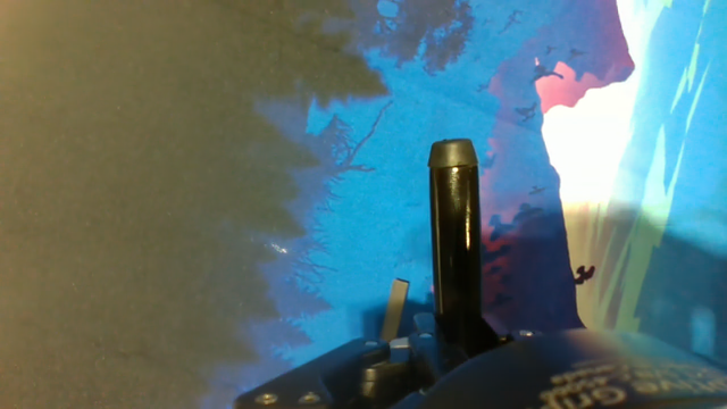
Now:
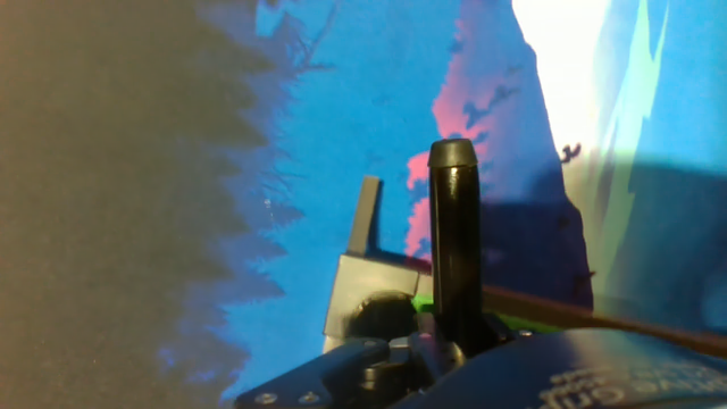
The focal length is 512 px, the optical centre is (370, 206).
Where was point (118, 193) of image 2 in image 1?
[158, 270]
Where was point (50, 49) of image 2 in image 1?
[110, 126]
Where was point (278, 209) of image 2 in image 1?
[308, 299]
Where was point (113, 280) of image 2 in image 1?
[142, 353]
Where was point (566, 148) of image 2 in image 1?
[583, 267]
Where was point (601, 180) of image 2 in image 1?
[614, 300]
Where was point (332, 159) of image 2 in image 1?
[364, 256]
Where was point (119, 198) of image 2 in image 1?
[159, 274]
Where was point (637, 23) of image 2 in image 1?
[658, 157]
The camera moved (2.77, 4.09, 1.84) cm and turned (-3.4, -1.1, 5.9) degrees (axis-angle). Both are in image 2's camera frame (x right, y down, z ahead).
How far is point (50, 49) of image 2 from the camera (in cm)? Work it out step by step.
Same point in image 1: (110, 126)
Lens distortion: small
With the camera's turn undone = (110, 126) rotated by (3.4, 1.1, -5.9) degrees = (111, 122)
Shift in y = 122 − 49 = 73 px
Pixels from centre = 122 − 206 = -84 px
Depth = (focal length × move down − pixels from centre × move ahead) / shift = (512 × 4.09 − (-84) × 1.84) / 73 = (2094.08 − (-154.56)) / 73 = 2248.64 / 73 = 30.8 cm
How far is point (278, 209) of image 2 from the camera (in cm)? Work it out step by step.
Same point in image 1: (308, 299)
Lens distortion: small
With the camera's turn undone = (308, 299) rotated by (3.4, 1.1, -5.9) degrees = (327, 273)
Shift in y = 273 − 209 = 64 px
Pixels from centre = 273 − 206 = 67 px
Depth = (focal length × move down − pixels from centre × move ahead) / shift = (512 × 4.09 − 67 × 1.84) / 64 = (2094.08 − 123.28) / 64 = 1970.8 / 64 = 30.8 cm
